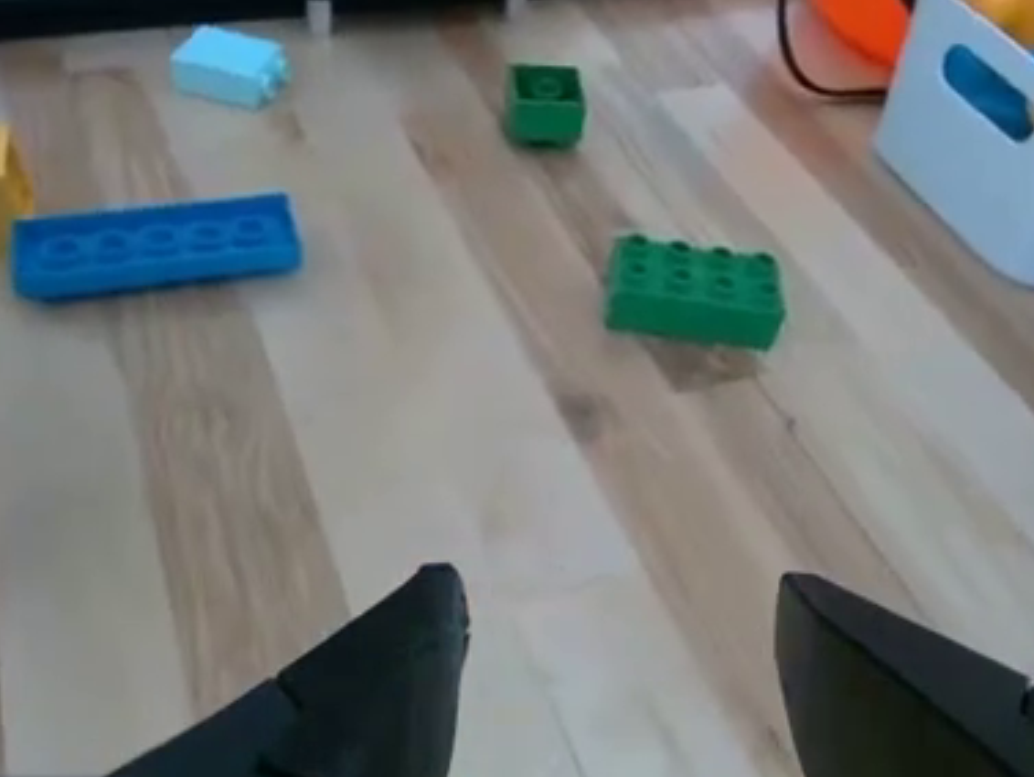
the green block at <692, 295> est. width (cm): 3.6
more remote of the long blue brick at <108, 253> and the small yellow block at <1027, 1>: small yellow block
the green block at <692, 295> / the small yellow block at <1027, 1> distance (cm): 21.5
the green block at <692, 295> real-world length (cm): 6.4
